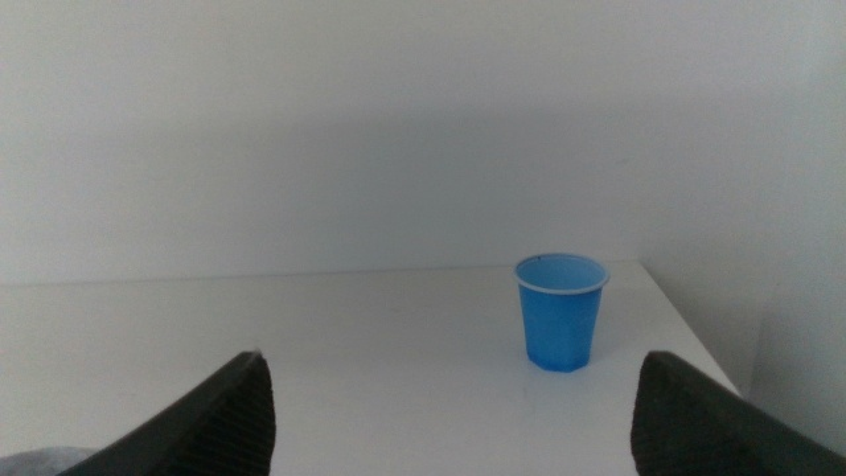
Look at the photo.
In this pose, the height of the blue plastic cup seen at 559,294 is 3.1 in.
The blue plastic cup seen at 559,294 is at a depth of 16.7 in.
